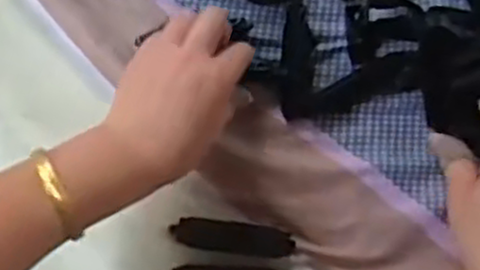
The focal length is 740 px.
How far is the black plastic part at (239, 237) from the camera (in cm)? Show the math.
Endpoints: (168, 229), (295, 245)
Actual size: about 8.6 cm
Apparent size = sqrt((295 - 168)^2 + (245 - 229)^2) = 128 px
Depth = focal length * actual size / apparent size = 740 * 8.6 / 128 = 49.7 cm
